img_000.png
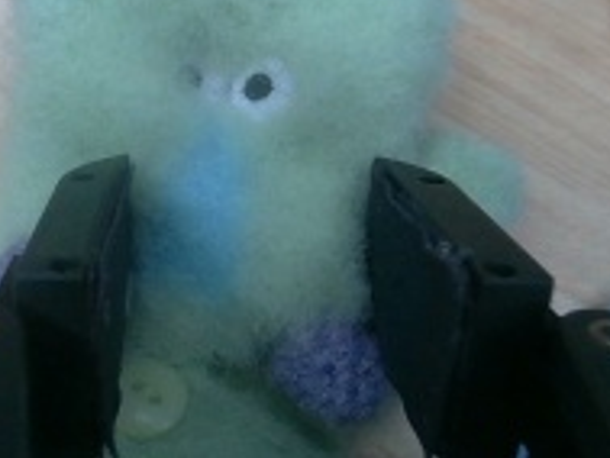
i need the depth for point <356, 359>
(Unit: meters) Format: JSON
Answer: {"value_m": 0.089}
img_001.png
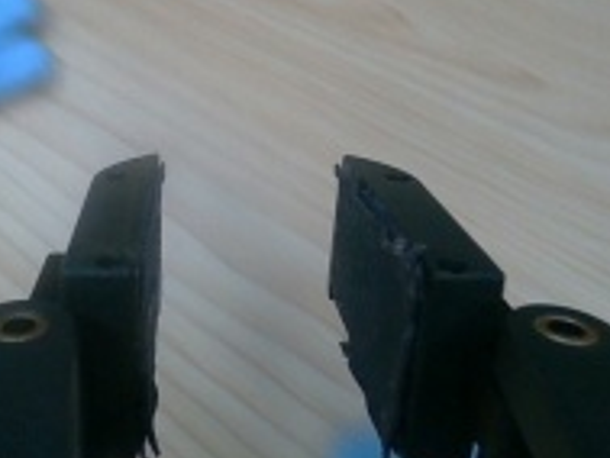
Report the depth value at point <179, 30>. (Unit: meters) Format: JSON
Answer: {"value_m": 0.234}
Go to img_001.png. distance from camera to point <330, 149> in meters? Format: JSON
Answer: {"value_m": 0.220}
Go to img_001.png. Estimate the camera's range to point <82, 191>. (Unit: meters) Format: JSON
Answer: {"value_m": 0.200}
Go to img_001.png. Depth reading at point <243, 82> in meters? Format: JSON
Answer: {"value_m": 0.228}
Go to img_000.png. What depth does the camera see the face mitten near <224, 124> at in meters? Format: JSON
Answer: {"value_m": 0.090}
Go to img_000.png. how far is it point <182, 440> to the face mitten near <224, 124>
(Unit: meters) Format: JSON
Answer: {"value_m": 0.039}
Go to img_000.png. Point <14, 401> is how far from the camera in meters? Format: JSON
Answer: {"value_m": 0.053}
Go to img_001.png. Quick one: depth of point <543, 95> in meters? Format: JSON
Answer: {"value_m": 0.242}
